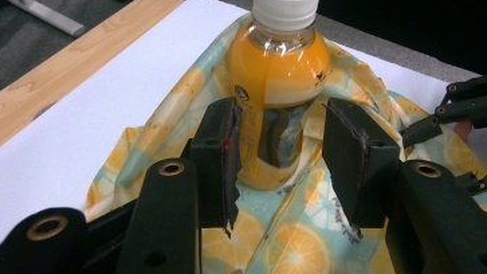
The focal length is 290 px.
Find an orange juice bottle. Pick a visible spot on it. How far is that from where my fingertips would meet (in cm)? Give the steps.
Where the fingertips would meet: pixel (280, 118), depth ≈ 11.2 cm
Orange juice bottle: pixel (277, 57), depth ≈ 14.3 cm
Ahead = object depth - fingertip depth = 14.3 - 11.2 = 3.1 cm
Right of the fingertips ≈ 0.1 cm
Down from the fingertips ≈ -3.0 cm
Total distance = √(ahead² + right² + down²) = √(3.1² + 0.1² + (-3.0)²) = 4.3 cm
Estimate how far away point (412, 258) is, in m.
0.07
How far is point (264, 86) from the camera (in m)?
0.15
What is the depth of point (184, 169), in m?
0.07
